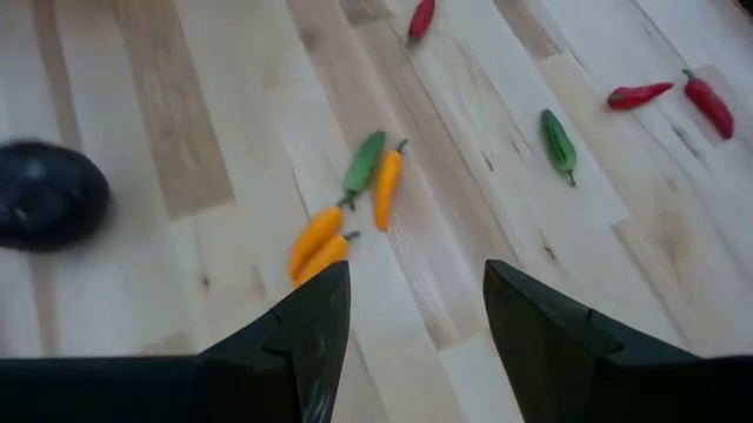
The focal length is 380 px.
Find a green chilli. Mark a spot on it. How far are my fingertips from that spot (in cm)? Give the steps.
Where the fingertips would meet: at (418, 279), depth ≈ 10.9 cm
Green chilli: at (562, 154), depth ≈ 28.0 cm
Ahead = object depth − fingertip depth = 28.0 − 10.9 = 17.1 cm
Right of the fingertips ≈ 12.3 cm
Down from the fingertips ≈ -6.2 cm
Total distance = √(ahead² + right² + down²) = √(17.1² + 12.3² + (-6.2)²) = 22.0 cm
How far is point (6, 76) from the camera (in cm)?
28.5
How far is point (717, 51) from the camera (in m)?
0.337
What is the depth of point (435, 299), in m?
0.250
